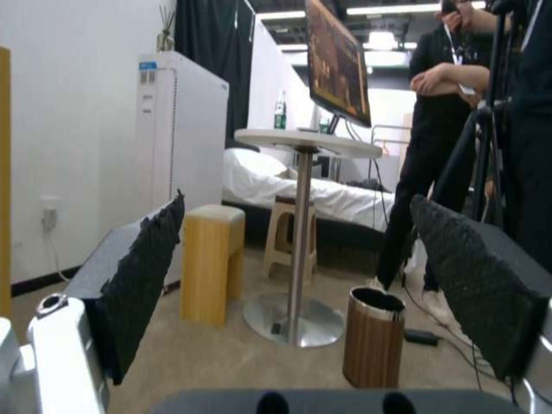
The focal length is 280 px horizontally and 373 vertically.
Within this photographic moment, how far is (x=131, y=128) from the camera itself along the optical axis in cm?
199.0

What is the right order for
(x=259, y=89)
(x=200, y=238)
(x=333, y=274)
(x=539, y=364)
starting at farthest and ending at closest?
(x=259, y=89) → (x=333, y=274) → (x=200, y=238) → (x=539, y=364)

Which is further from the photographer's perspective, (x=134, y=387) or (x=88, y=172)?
(x=88, y=172)

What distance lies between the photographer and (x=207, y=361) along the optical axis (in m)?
1.14

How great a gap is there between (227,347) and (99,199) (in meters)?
1.22

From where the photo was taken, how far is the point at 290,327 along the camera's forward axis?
1428 mm

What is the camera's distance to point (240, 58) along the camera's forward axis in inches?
138.05

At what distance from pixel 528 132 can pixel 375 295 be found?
2.234ft

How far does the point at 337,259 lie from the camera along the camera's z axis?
2.58 m

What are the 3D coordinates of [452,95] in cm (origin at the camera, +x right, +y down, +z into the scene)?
(98.0, -46.5, 153.6)

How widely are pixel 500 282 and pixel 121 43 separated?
2249mm

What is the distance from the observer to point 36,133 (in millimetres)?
1461

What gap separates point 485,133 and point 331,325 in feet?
3.17

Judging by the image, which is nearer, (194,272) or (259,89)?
(194,272)

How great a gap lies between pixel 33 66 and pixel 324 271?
213.3 centimetres

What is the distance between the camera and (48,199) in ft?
5.04

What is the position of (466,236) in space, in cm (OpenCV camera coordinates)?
(6.4, 0.7, 9.3)

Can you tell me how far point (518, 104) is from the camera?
84.1cm

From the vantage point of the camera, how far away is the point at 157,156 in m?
1.58

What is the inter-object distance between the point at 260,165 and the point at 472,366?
6.711ft

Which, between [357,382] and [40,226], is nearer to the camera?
[357,382]

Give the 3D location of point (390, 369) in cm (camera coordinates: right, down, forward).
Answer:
(44.0, 46.8, 106.5)

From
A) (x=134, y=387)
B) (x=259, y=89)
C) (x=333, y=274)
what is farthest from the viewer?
(x=259, y=89)
